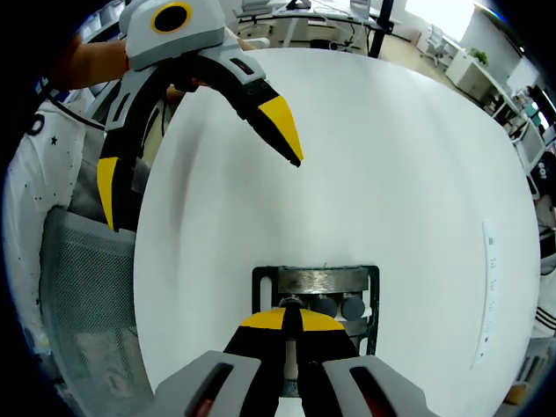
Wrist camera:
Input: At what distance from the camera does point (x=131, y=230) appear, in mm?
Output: 225 millimetres or so.
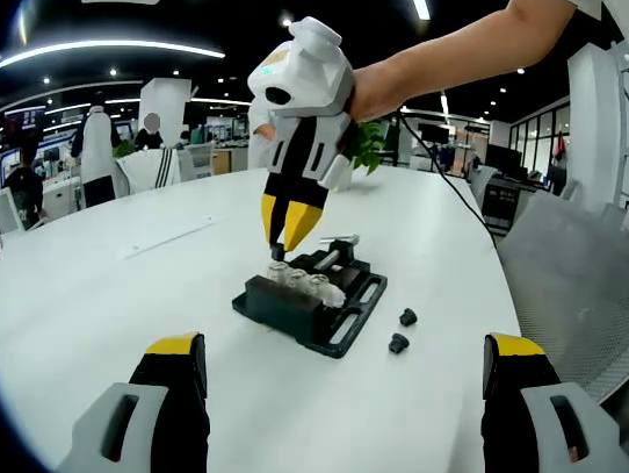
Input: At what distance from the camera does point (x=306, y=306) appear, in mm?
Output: 207 millimetres or so.
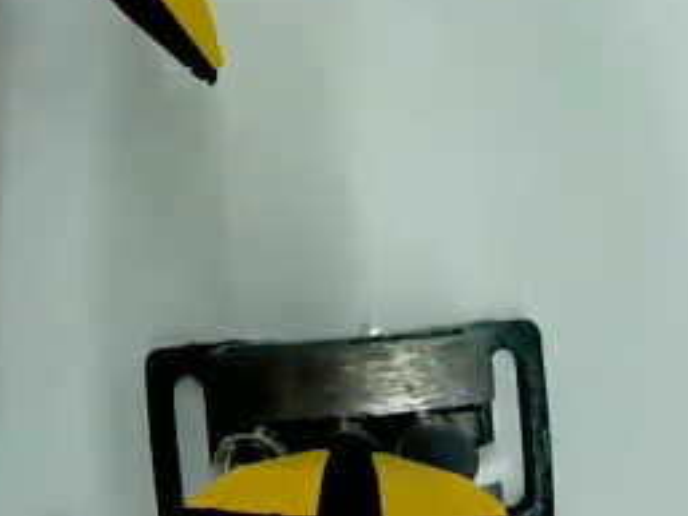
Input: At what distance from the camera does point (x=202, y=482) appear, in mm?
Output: 184 millimetres or so.
